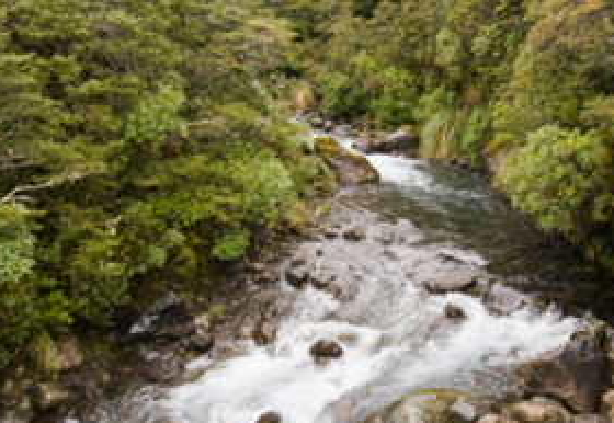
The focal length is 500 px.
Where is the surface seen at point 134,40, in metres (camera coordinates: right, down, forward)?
(-3.67, -3.86, 11.72)

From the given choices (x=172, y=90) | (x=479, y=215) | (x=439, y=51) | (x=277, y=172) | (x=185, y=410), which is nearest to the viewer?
(x=185, y=410)

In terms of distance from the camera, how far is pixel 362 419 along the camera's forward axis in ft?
30.6

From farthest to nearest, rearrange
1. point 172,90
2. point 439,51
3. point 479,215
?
1. point 439,51
2. point 479,215
3. point 172,90

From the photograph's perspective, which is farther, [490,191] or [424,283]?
[490,191]

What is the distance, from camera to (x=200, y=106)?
14.4m

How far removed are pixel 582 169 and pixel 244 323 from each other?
29.5 feet

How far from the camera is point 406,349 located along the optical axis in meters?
11.0

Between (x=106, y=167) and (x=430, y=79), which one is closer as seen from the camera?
(x=106, y=167)

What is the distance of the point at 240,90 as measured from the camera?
52.9ft

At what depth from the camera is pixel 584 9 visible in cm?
995

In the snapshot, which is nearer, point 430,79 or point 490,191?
point 490,191

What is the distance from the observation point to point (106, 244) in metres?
10.5

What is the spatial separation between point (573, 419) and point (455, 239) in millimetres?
8424

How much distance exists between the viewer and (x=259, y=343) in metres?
11.9

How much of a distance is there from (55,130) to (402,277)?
8.86 meters

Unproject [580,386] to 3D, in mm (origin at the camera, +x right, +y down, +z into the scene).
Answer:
(4882, 3098, 8456)

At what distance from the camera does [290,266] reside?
588 inches

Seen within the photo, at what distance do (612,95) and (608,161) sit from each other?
1760 mm

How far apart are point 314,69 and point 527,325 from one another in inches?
1298

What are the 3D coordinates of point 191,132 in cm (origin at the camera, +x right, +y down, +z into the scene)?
(-285, -214, 1375)

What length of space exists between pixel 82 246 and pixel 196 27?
23.6 feet

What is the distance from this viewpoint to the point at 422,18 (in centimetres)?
3089
